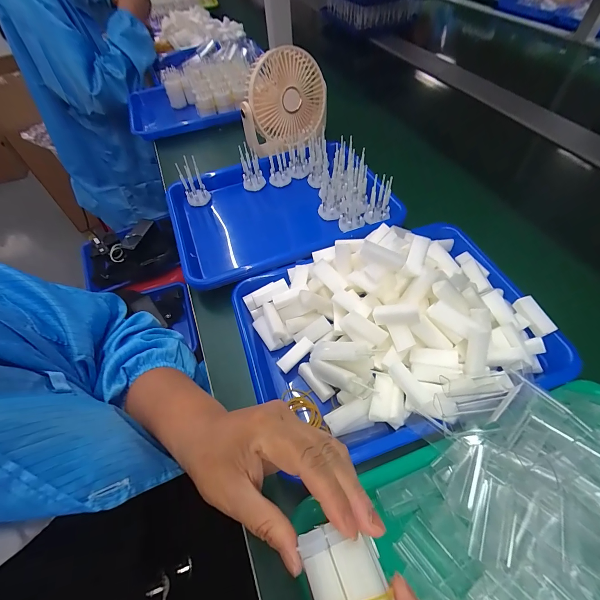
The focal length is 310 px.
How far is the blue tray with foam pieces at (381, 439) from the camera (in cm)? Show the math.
Edges: (255, 397), (523, 293)
Actual size: about 32.1 cm
Size in the image = sqrt((523 - 255)^2 + (397 - 293)^2) = 287 px
Depth = focal length * actual size / size in the image = 310 * 32.1 / 287 = 34.7 cm
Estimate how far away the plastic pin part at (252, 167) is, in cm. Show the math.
Edges: (244, 143), (250, 191)
Actual size: about 8.5 cm
Size in the image = sqrt((250 - 244)^2 + (191 - 143)^2) = 48 px
Depth = focal length * actual size / size in the image = 310 * 8.5 / 48 = 54.9 cm
